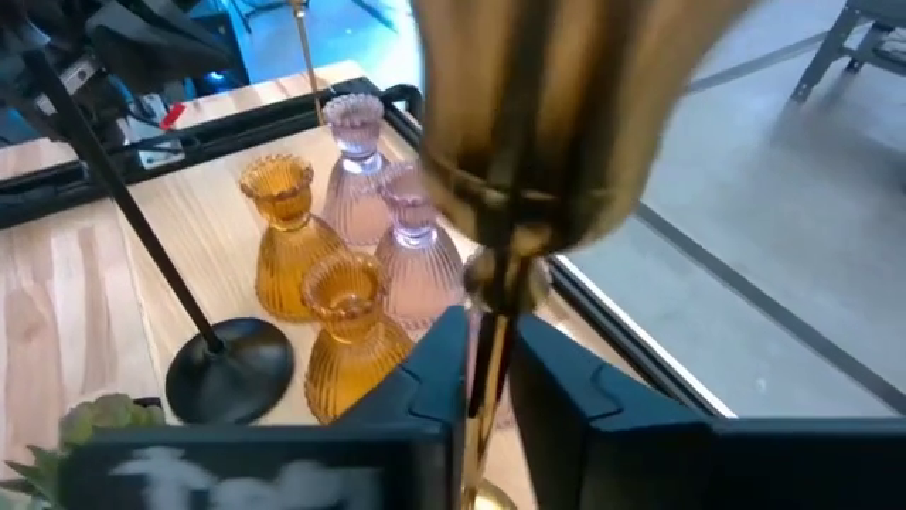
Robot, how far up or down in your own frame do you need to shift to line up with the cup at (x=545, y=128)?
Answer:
5.0cm up
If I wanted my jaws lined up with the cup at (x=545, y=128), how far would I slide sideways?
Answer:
0.2cm to the right
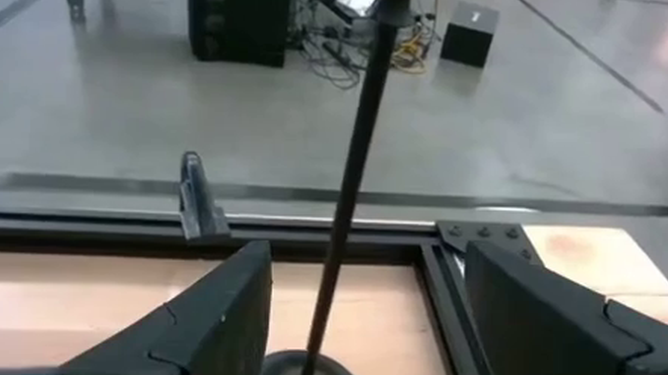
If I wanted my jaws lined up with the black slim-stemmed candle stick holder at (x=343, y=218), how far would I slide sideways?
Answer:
0.7cm to the left
